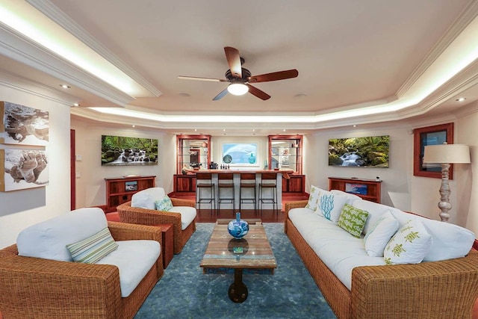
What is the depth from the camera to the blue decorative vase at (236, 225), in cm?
230.5
